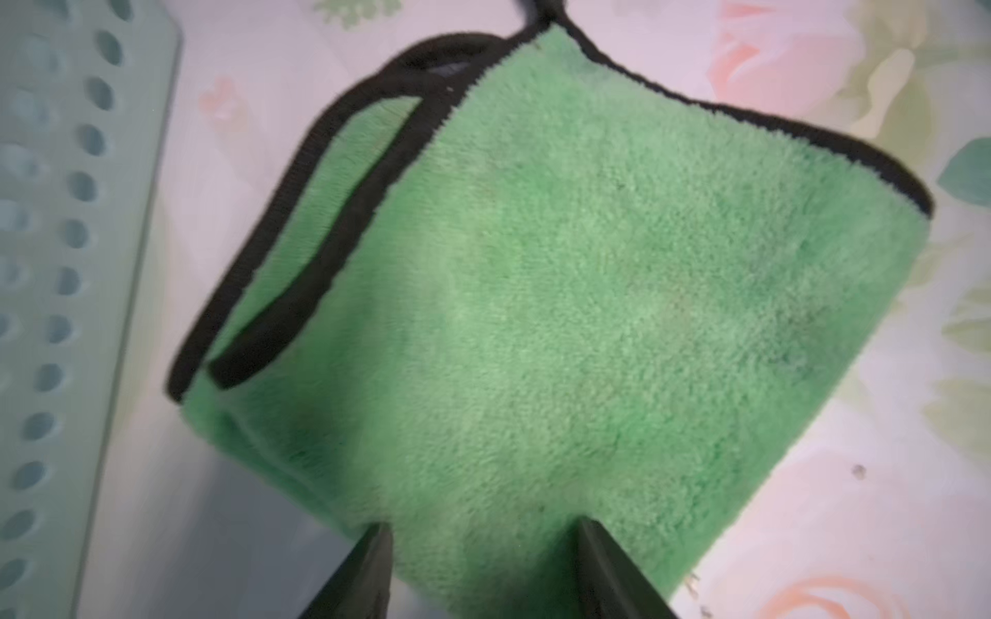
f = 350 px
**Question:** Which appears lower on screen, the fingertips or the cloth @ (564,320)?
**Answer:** the fingertips

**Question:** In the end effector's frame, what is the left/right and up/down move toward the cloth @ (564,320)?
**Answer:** right 0.022 meters / up 0.043 meters

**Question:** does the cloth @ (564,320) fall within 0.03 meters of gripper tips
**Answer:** no

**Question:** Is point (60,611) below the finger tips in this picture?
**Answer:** yes

